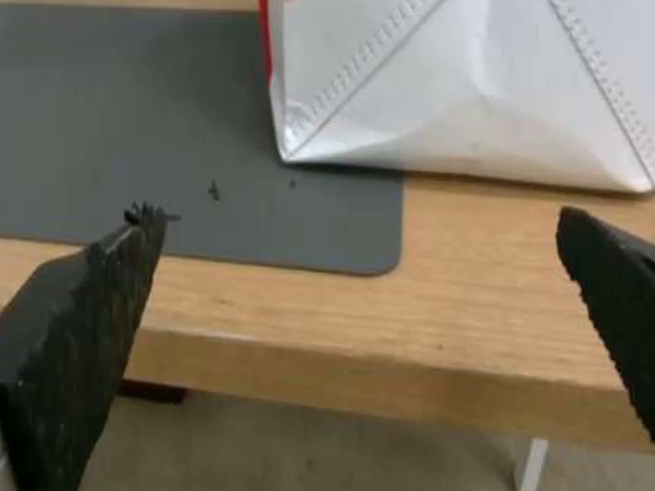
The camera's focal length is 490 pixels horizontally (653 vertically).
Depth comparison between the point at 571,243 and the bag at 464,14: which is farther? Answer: bag at 464,14
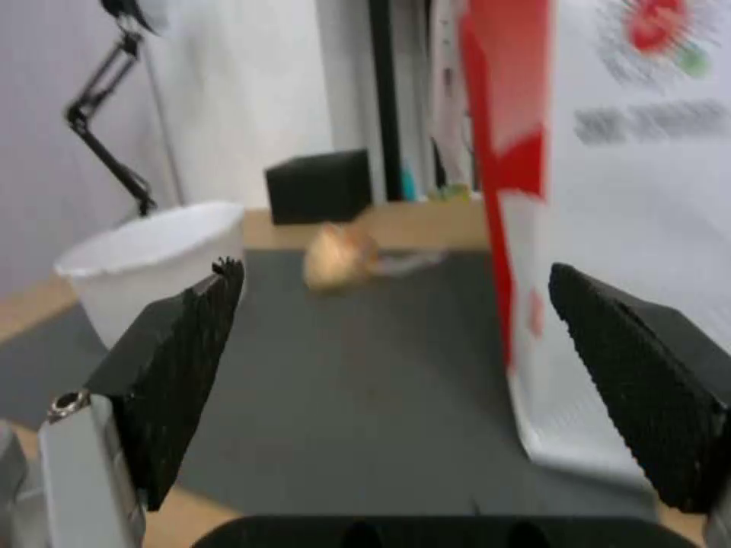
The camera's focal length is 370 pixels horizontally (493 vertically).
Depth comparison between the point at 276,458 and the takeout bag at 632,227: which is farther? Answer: point at 276,458
